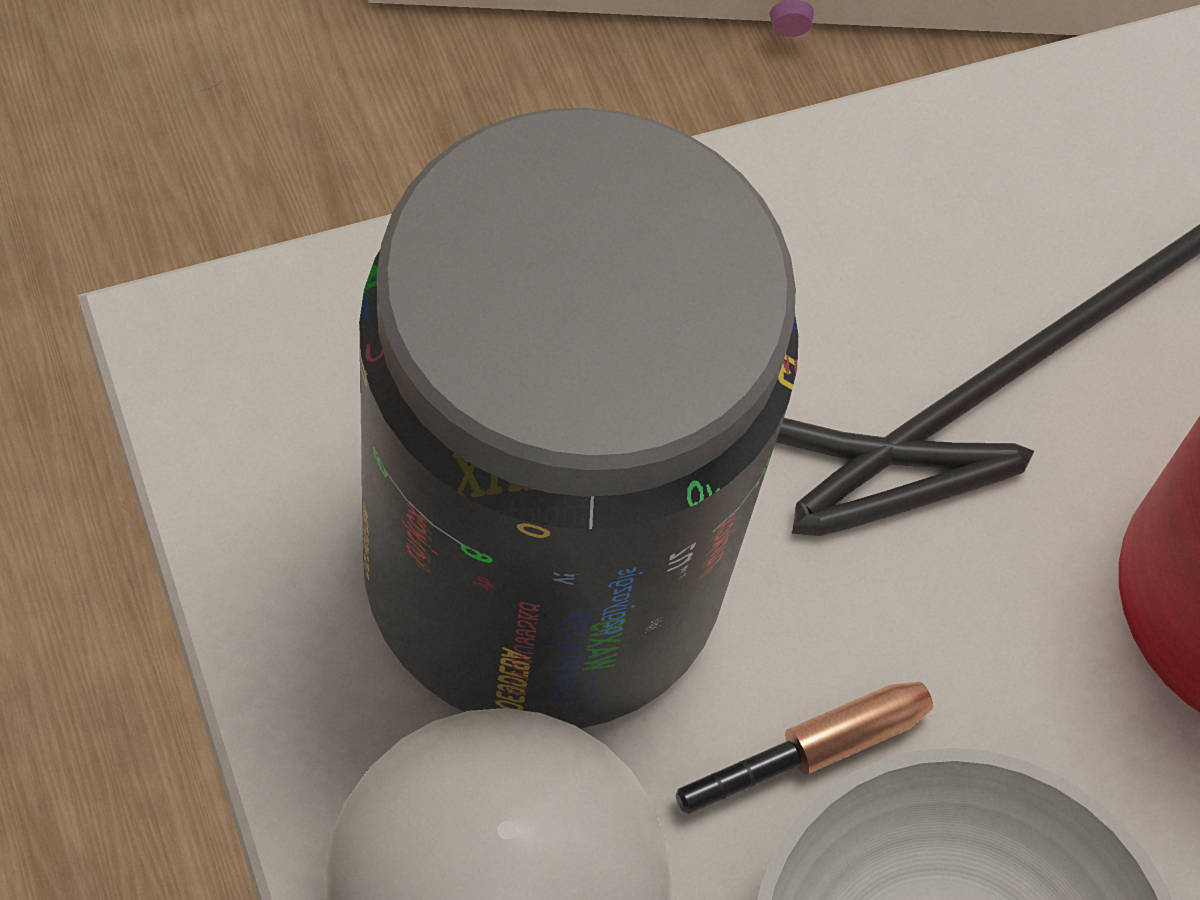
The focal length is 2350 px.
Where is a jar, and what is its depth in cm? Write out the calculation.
Pixel: (567, 409)
Edges: (360, 384), (774, 445)
Apparent size = sqrt((774 - 360)**2 + (445 - 384)**2) = 418 px
Actual size ~ 8.0 cm
Depth = focal length * actual size / apparent size = 2350 * 8.0 / 418 = 45.0 cm
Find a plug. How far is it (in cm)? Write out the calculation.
Pixel: (817, 742)
Edges: (678, 803), (929, 694)
Apparent size = sqrt((929 - 678)**2 + (803 - 694)**2) = 274 px
Actual size ~ 6.4 cm
Depth = focal length * actual size / apparent size = 2350 * 6.4 / 274 = 54.9 cm
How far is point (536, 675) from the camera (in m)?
0.503
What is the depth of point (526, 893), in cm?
45.1
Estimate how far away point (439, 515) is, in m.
0.451
